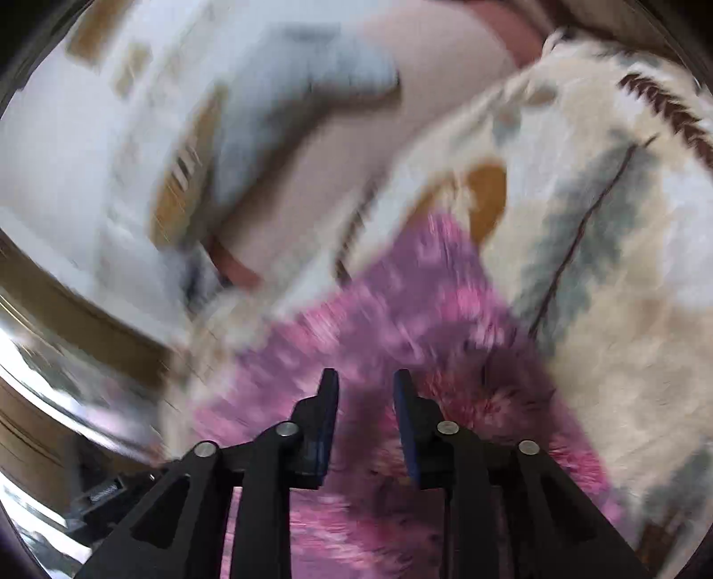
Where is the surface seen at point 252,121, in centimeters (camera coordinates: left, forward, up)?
(15.2, 29.6, 25.2)

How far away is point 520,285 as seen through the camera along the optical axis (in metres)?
0.14

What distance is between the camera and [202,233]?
0.42 metres

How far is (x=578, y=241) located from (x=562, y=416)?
0.307ft

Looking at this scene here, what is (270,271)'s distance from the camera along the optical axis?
0.52m

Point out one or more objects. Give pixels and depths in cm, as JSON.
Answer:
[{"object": "grey quilted cushion", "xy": [285, 103], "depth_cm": 28.7}]

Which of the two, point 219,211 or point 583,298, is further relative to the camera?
point 219,211

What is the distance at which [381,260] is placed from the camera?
21.4 cm

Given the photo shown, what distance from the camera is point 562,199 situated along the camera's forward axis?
13.0 centimetres

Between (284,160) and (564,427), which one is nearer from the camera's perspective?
(564,427)

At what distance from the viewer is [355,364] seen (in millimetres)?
192

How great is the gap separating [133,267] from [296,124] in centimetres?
101.4

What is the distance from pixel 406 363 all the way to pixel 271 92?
36.7cm

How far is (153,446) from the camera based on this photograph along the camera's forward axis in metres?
0.82

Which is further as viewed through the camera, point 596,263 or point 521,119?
point 521,119

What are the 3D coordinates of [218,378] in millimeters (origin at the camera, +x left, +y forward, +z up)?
(256, 429, -133)

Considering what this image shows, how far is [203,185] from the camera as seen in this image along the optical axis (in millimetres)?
340

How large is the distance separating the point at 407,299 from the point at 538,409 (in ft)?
0.35
